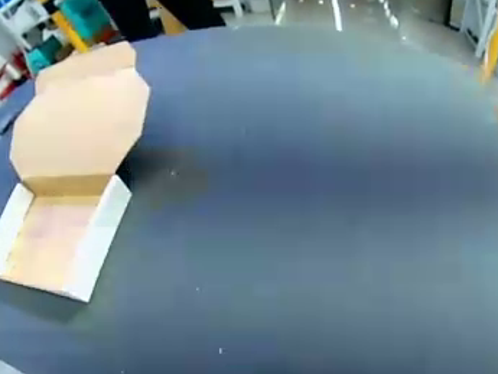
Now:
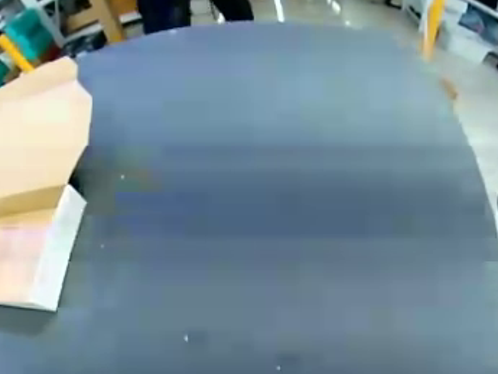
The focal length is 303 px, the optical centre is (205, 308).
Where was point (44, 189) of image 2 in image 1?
[89, 176]
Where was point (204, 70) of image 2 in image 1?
[262, 72]
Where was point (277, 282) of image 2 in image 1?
[318, 304]
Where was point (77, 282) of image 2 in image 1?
[113, 273]
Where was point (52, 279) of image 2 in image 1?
[89, 268]
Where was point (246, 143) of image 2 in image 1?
[301, 155]
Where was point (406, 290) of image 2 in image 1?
[441, 329]
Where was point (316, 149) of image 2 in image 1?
[371, 171]
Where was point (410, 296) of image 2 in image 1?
[444, 336]
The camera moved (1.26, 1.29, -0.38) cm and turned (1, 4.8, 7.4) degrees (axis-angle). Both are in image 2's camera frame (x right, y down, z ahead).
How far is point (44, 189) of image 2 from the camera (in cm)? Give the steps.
Match in image 1: (89, 176)
Lens distortion: too large to triangulate
Estimated depth ≈ 31.3 cm
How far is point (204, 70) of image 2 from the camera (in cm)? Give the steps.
Match in image 1: (262, 72)
Lens distortion: too large to triangulate
Estimated depth ≈ 36.1 cm
